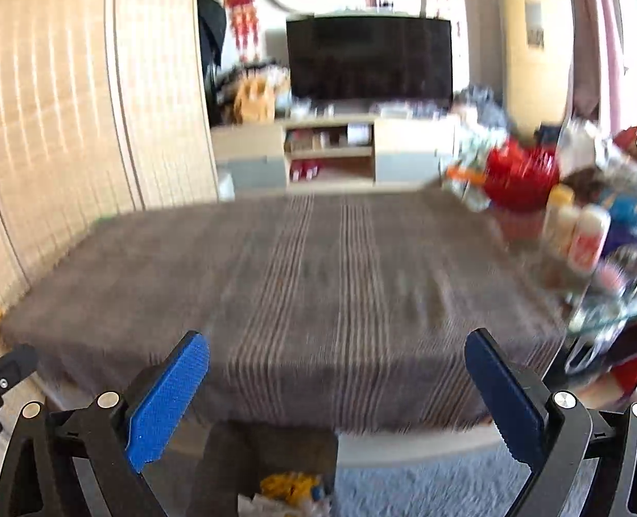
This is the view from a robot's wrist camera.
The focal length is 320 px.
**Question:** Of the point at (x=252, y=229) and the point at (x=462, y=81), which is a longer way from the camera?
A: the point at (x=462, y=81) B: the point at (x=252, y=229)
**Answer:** A

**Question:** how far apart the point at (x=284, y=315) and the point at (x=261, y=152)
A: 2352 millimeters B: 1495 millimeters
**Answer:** B

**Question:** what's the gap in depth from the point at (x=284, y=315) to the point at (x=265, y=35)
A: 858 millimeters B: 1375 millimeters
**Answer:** B

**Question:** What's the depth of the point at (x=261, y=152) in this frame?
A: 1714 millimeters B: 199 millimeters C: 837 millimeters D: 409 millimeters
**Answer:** A

